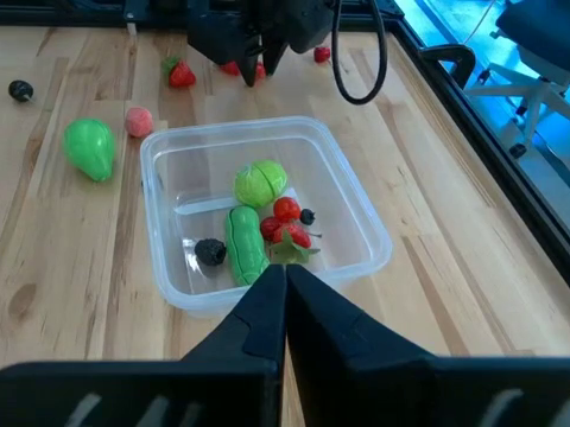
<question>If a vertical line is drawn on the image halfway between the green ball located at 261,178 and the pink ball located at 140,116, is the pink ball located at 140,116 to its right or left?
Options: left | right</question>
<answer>left</answer>
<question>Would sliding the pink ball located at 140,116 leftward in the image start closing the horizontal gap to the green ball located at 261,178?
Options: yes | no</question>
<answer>no</answer>
